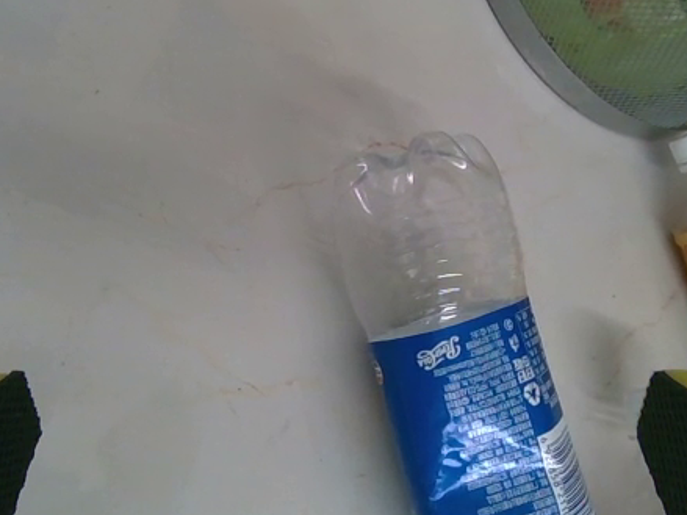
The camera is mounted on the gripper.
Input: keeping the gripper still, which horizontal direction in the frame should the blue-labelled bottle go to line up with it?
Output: left
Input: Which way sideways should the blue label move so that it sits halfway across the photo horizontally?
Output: left
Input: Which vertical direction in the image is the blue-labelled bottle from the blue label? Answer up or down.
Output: up
